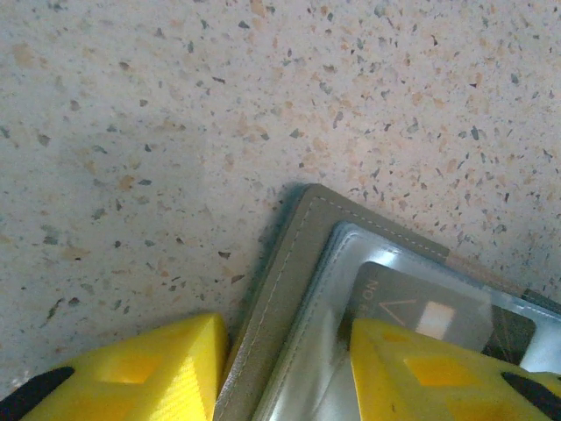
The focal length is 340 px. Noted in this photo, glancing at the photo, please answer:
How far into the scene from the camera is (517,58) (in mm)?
120

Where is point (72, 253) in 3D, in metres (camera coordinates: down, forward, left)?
(0.010, 0.077, 0.047)

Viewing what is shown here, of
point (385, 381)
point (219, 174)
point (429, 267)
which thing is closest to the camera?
point (385, 381)

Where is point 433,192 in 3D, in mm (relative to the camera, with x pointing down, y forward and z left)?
(-6, 113, -51)

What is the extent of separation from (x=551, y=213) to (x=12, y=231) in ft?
0.59

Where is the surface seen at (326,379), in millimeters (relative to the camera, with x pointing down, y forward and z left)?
(51, 103, -14)

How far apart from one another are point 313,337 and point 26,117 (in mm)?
89

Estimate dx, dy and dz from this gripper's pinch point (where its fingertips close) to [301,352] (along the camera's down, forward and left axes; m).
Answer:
(0.007, 0.005, -0.005)

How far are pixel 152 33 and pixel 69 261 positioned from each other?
0.06 m

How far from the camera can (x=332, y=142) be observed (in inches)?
3.84

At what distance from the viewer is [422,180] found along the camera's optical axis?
0.11 m

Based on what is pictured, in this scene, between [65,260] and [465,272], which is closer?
[65,260]

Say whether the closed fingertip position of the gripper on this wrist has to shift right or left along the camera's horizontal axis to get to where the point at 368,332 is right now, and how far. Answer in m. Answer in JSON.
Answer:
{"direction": "right", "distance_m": 0.019}

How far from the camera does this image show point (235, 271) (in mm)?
92

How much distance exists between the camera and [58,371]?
2.44 inches

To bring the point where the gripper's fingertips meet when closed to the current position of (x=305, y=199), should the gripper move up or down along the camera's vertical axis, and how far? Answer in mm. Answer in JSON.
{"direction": "up", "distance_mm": 37}

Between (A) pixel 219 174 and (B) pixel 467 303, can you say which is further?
(B) pixel 467 303

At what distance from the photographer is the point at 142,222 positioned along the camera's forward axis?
0.08 metres

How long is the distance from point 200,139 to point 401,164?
0.204 feet

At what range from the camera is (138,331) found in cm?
8.4

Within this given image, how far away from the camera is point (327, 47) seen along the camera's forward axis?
0.09 metres

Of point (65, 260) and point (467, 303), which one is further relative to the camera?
point (467, 303)

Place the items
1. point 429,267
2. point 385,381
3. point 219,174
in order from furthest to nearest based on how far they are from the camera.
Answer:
point 429,267, point 219,174, point 385,381

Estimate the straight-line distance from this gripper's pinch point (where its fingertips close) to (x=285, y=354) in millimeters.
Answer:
8

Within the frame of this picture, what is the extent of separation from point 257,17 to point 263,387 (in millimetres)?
100

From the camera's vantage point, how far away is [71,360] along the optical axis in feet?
0.22

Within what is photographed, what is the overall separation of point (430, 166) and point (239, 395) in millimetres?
92
